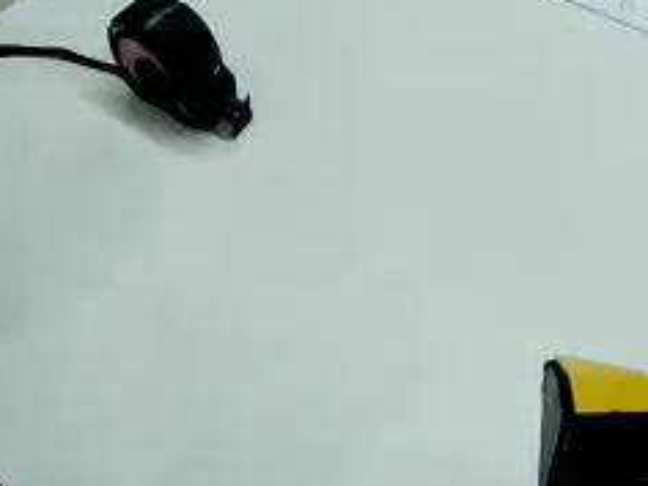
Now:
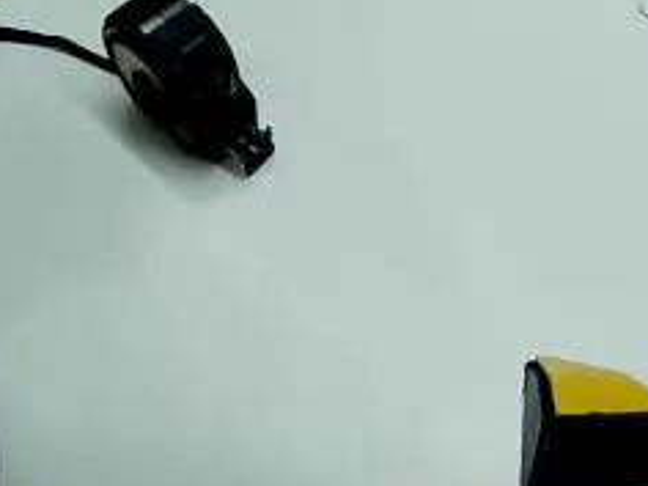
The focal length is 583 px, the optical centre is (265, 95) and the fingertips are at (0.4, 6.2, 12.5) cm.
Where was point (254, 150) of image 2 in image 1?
[237, 115]
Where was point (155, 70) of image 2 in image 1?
[158, 56]
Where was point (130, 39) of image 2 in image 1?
[135, 34]
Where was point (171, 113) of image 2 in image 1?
[170, 94]
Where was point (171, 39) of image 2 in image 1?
[169, 31]
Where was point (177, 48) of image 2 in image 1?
[174, 37]
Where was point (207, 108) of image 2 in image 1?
[200, 85]
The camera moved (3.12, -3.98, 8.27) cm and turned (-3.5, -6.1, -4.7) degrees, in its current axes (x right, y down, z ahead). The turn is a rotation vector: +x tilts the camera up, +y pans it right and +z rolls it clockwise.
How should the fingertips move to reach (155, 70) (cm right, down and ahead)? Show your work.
Match in image 1: (158, 56)
Lens distortion: small
With the camera's turn undone = (158, 56) rotated by (3.5, 6.1, 4.7) degrees = (226, 15)
Parallax in x = 226 - 155 = 71 px
Pixels from centre = 226 - 265 = -39 px
Depth = (focal length * move right - pixels from centre * move ahead) / parallax = (583 * 3.12 - (-39) * 8.27) / 71 = (1818.96 - (-322.53)) / 71 = 2141.49 / 71 = 30.2 cm
Right of the camera = (x - centre x) * depth / focal length = (155 - 265) * 30.2 / 583 = -5.7 cm
Down from the camera = (y - centre y) * depth / focal length = (70 - 95) * 30.2 / 583 = -1.3 cm
Offset = (right, down, depth) - fingertips = (-5.7, -1.3, 30.2) - (0.4, 6.2, 12.5) = (-6.1, -7.5, 17.7) cm
Between the fingers? no
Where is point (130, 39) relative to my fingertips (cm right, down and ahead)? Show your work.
Match in image 1: (135, 34)
Lens distortion: small
With the camera's turn undone = (135, 34) rotated by (3.5, 6.1, 4.7) degrees = (205, -9)
Parallax in x = 205 - 130 = 75 px
Pixels from centre = 205 - 265 = -60 px
Depth = (focal length * move right - pixels from centre * move ahead) / parallax = (583 * 3.12 - (-60) * 8.27) / 75 = (1818.96 - (-496.2)) / 75 = 2315.16 / 75 = 30.9 cm
Right of the camera = (x - centre x) * depth / focal length = (130 - 265) * 30.9 / 583 = -7.2 cm
Down from the camera = (y - centre y) * depth / focal length = (39 - 95) * 30.9 / 583 = -3.0 cm
Offset = (right, down, depth) - fingertips = (-7.2, -3.0, 30.9) - (0.4, 6.2, 12.5) = (-7.6, -9.2, 18.4) cm
Between the fingers? no
